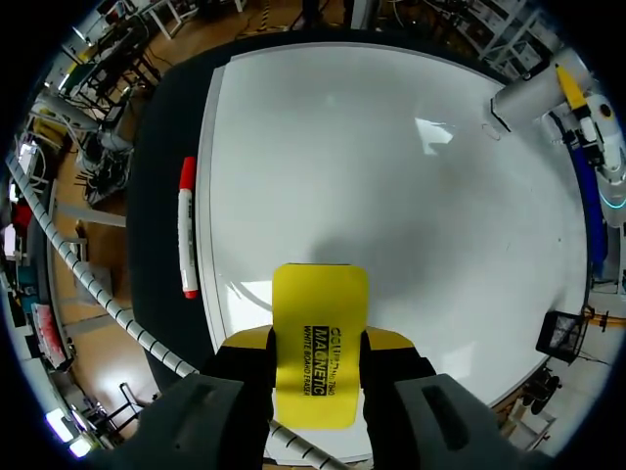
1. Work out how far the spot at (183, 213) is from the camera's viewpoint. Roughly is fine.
172 mm
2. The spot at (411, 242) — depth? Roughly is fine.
174 mm
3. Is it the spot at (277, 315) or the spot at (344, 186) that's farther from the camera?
The spot at (344, 186)
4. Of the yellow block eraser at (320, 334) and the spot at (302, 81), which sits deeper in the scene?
The spot at (302, 81)
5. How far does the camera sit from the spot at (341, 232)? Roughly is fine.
174 mm
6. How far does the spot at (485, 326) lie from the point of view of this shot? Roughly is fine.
167 mm
